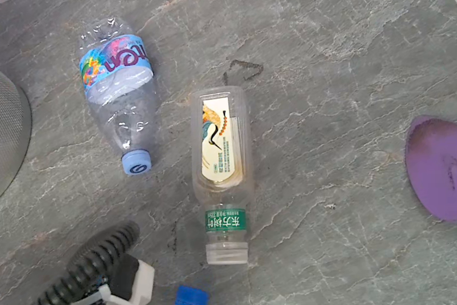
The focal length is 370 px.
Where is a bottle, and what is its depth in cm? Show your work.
Position in the image: (115, 69)
Opposite edges: (103, 19), (141, 173)
Span in pixels = √((141 − 103)² + (173 − 19)²) = 159 px
Physical span ≈ 19.5 cm
Distance from the camera = focal length × physical span ÷ span in pixels = 370 × 19.5 ÷ 159 = 45.4 cm
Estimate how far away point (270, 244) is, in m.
0.367
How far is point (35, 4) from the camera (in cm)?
60.4
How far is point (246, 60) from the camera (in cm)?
44.4
